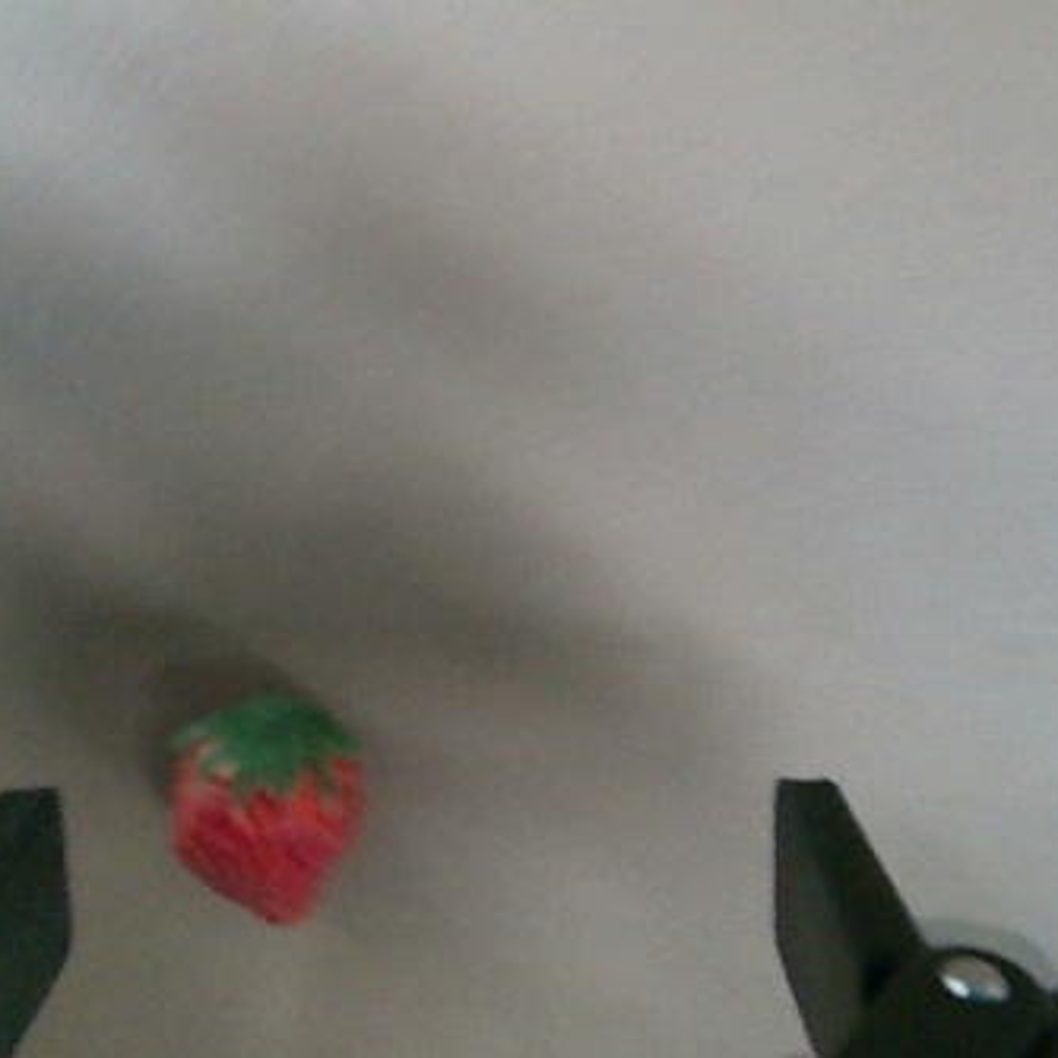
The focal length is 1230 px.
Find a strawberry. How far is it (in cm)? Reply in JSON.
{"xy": [267, 803], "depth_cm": 20.4}
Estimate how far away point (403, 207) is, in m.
0.224
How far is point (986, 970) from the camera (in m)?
0.103
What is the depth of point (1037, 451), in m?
0.209
